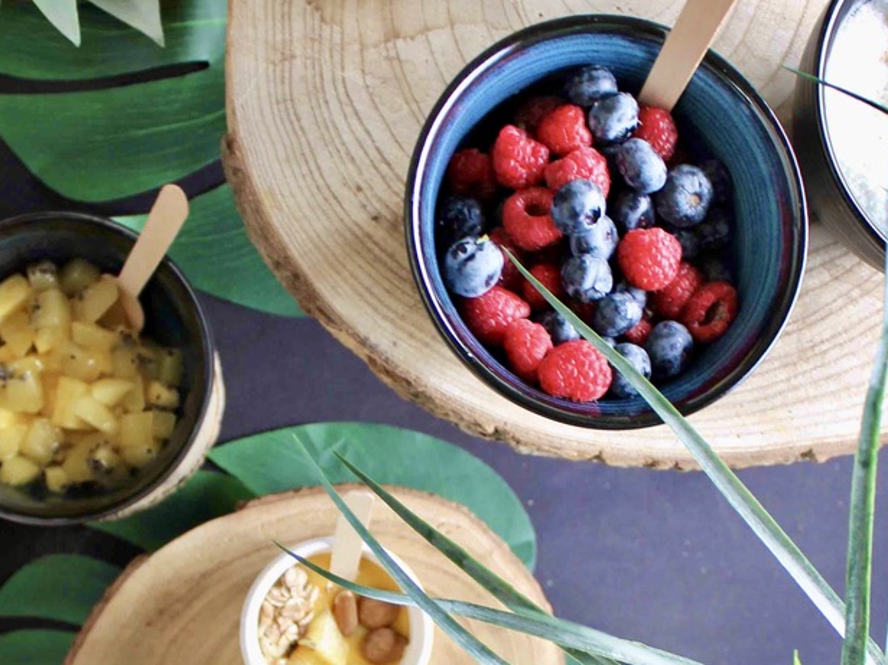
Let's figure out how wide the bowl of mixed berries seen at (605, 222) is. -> 5.3 in.
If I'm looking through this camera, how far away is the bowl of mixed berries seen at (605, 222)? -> 23.5 in.
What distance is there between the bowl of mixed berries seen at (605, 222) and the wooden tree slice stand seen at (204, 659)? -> 9.6 in.
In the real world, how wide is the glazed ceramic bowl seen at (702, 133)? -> 5.2 in.
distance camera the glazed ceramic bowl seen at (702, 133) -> 24.2 in.
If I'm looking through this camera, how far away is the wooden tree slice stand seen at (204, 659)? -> 27.8 in.
